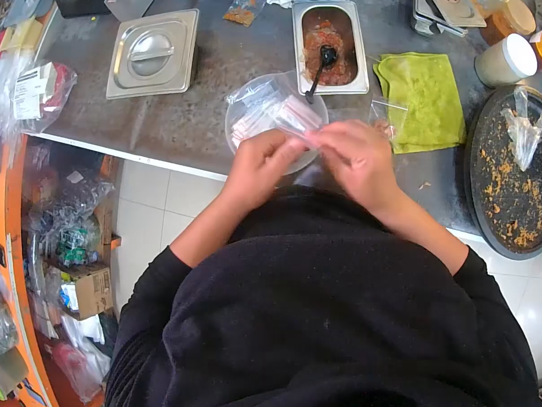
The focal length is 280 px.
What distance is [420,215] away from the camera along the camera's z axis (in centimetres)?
32.6

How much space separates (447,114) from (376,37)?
0.699 feet

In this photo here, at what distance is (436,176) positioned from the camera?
477mm

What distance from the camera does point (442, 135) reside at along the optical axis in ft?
1.489

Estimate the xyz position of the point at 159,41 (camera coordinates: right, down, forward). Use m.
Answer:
(-0.209, -0.289, 0.415)

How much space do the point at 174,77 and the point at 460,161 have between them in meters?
0.570

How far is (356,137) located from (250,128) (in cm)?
23.4

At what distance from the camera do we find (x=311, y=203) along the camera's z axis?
368 mm

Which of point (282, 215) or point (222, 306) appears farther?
point (282, 215)

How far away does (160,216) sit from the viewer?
4.722ft

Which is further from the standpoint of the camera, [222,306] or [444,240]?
[444,240]

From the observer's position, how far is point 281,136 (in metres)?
0.336

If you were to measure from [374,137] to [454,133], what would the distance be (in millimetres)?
285

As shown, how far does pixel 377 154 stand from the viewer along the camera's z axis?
0.295 metres

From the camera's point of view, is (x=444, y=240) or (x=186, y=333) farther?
(x=444, y=240)

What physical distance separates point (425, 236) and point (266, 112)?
336 mm

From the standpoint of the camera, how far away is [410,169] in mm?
486

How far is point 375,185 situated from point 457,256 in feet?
0.527

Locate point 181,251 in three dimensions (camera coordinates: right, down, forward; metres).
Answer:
(-0.117, 0.062, 0.347)

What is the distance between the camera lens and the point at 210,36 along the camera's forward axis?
1.598ft

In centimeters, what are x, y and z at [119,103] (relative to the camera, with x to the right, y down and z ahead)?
(-34.3, -21.6, 52.5)
